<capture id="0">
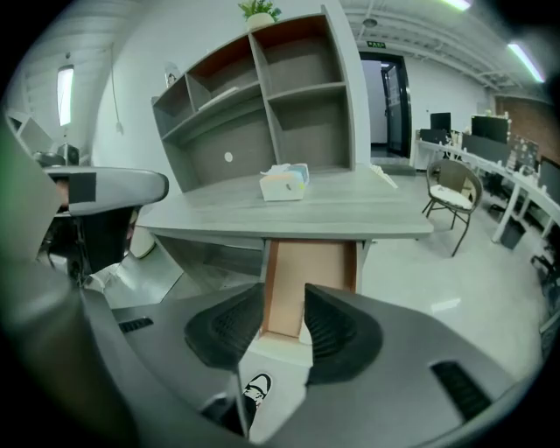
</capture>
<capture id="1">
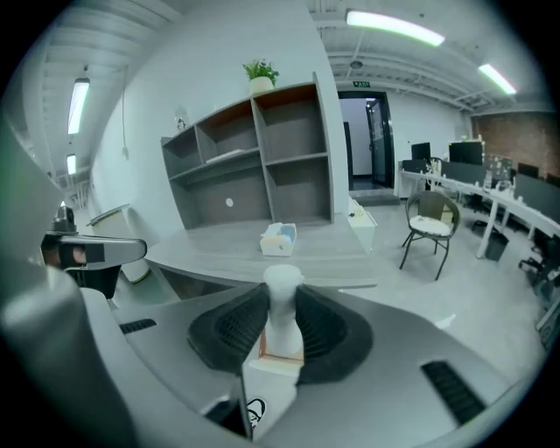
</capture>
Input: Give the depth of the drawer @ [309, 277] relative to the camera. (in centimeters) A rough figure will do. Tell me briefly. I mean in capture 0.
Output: The z-distance from the camera to the drawer @ [309, 277] is 28 centimetres.
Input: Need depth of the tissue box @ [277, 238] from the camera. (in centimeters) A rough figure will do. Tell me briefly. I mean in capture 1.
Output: The depth of the tissue box @ [277, 238] is 36 centimetres.
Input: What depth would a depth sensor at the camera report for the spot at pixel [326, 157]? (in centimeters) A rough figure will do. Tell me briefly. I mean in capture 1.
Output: The spot at pixel [326, 157] appears at a camera distance of 46 centimetres.
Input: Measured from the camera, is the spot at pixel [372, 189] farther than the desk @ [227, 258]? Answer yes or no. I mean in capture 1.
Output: yes
